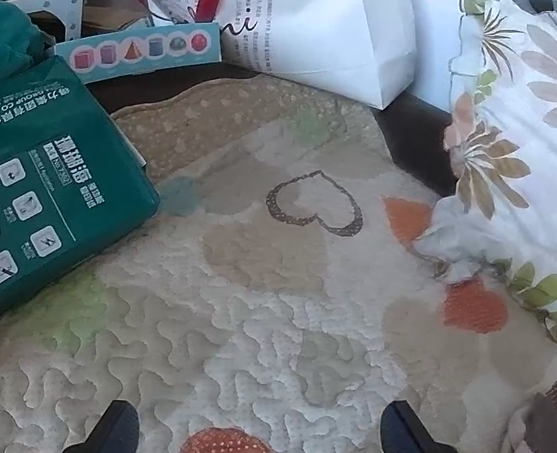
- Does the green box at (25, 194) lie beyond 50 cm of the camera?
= No.
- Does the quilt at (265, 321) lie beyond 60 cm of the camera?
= No.
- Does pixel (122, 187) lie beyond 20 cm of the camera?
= Yes.
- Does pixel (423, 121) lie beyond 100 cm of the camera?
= No.
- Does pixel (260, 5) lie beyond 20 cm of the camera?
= Yes.
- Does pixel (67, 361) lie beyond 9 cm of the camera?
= Yes.
